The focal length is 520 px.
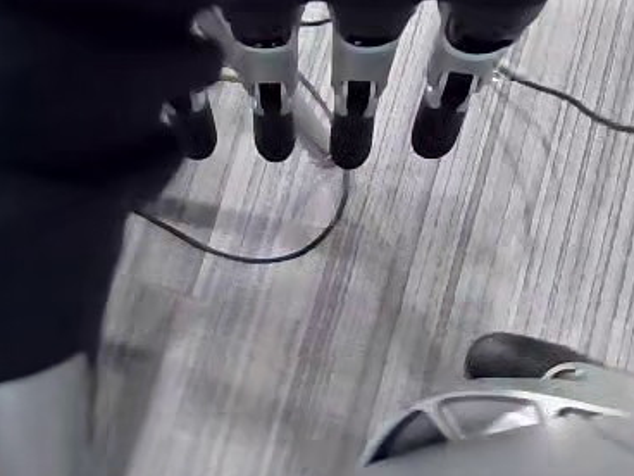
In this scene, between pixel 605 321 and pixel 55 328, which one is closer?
pixel 55 328

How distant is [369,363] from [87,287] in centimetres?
55.0

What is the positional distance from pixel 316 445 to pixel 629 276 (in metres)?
0.363

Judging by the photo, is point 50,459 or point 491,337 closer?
point 50,459

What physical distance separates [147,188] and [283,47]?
0.299 ft

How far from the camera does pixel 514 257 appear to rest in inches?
23.07

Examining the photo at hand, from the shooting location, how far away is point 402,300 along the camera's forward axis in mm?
600

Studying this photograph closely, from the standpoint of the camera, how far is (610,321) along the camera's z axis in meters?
0.551

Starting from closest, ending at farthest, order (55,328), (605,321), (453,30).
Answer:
(55,328)
(453,30)
(605,321)

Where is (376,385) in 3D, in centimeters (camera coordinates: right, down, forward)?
(6.3, 16.1, 57.9)

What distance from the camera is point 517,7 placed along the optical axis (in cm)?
10.0

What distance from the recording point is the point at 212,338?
63.0 centimetres

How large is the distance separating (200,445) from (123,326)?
0.183 meters

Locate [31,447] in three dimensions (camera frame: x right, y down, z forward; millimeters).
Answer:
(-35, 26, 61)

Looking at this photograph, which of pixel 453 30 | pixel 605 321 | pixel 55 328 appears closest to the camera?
pixel 55 328

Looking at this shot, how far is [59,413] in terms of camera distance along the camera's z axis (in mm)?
63

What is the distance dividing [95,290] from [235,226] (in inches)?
24.01

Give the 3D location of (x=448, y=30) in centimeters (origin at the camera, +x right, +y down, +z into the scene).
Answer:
(2.9, -4.6, 11.9)

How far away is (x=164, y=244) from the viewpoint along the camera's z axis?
0.679 m

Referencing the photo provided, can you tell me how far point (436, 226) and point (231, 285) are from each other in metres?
0.254

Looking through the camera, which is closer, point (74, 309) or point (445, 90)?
point (74, 309)

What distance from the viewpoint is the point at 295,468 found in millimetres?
573

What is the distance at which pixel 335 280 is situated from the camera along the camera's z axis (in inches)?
24.44
